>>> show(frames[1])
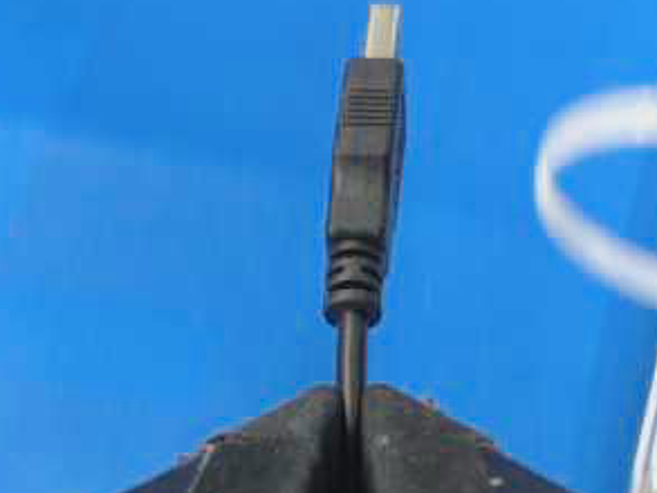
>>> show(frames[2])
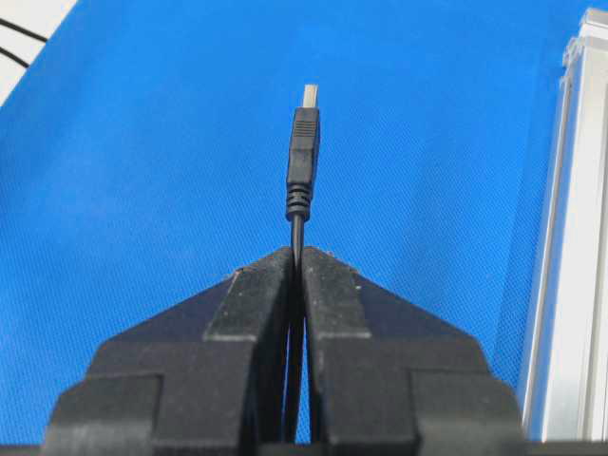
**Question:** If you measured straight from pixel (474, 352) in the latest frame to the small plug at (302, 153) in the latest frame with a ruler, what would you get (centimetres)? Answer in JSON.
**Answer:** {"answer_cm": 7.5}

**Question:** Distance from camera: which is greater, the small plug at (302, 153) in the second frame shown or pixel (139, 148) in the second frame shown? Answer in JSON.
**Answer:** {"answer": "pixel (139, 148) in the second frame shown"}

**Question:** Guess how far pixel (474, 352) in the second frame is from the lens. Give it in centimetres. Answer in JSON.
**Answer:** {"answer_cm": 8.7}

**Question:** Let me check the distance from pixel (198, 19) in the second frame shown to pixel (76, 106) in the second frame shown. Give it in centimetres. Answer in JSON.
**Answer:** {"answer_cm": 7.3}

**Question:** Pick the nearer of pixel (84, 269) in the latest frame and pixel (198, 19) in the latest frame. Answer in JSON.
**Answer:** {"answer": "pixel (84, 269) in the latest frame"}

